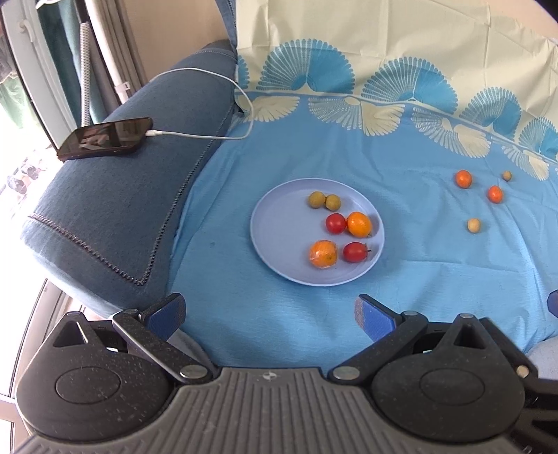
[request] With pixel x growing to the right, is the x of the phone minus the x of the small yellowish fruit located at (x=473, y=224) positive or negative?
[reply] negative
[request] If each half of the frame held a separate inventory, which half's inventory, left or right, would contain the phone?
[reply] left
